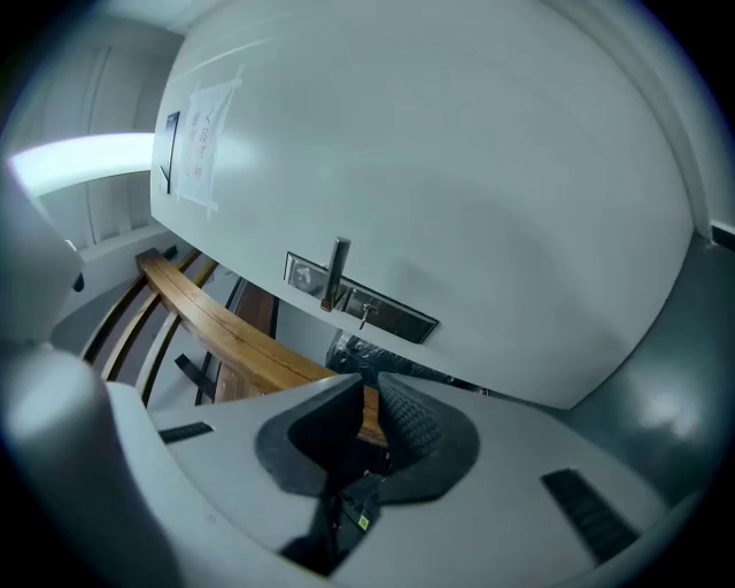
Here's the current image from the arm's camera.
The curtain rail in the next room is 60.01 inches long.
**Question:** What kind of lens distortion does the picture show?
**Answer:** Strong fisheye curving with dark corners

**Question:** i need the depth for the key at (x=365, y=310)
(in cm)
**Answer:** around 32.9cm

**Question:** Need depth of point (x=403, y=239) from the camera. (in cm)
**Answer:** around 26.0cm

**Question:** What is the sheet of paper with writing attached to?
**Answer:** The sheet of paper is taped to the white door.

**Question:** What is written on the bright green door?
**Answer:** The door is white, not bright green, and the faint writing on its paper sign is hard to read.

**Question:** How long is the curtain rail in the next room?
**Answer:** The curtain rail in the next room is 60.01 inches long.

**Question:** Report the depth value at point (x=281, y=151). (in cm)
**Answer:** around 23.3cm

